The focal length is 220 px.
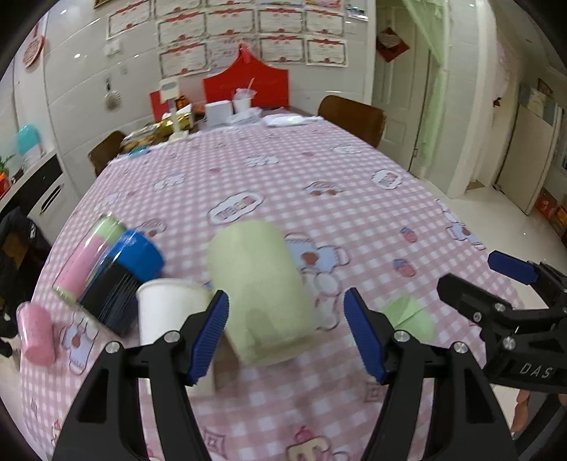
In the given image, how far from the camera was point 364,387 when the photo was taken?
0.146 meters

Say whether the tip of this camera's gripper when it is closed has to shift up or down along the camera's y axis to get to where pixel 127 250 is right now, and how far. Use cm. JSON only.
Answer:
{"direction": "up", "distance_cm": 2.2}

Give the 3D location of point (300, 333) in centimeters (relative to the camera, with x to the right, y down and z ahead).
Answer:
(0.9, 6.1, 12.9)

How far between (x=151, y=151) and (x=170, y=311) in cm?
65.7

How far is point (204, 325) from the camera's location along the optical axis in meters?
0.084

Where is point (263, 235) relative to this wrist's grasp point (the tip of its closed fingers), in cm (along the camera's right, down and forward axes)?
(-1.7, -3.6, 4.4)

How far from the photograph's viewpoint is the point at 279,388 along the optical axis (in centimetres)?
15.1

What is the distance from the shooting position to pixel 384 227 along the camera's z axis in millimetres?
292

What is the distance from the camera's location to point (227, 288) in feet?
0.503

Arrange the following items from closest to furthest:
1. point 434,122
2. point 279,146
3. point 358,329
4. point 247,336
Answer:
point 358,329 → point 247,336 → point 279,146 → point 434,122

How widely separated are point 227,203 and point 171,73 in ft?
3.526

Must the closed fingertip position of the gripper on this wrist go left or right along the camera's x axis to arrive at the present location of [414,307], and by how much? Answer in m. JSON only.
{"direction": "right", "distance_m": 0.095}

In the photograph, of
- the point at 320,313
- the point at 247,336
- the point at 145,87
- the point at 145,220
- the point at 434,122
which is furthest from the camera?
the point at 434,122

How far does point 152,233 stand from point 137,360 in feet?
0.918

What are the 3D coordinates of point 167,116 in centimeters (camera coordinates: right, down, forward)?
(-48.9, -49.9, 70.3)

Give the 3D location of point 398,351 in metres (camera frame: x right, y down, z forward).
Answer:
(0.042, 0.043, 0.066)

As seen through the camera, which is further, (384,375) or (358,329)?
(358,329)

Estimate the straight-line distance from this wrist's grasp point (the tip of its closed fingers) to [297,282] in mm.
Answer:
25

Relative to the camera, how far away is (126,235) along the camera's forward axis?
0.194 meters

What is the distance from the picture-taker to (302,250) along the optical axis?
264 millimetres

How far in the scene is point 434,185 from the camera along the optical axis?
1.837 meters

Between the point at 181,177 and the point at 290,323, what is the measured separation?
0.412 metres

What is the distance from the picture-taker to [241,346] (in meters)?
0.130

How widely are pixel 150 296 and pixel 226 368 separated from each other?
9.0 centimetres

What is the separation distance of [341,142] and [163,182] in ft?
1.503

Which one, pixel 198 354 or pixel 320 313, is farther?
pixel 320 313

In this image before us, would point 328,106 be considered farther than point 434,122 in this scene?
No
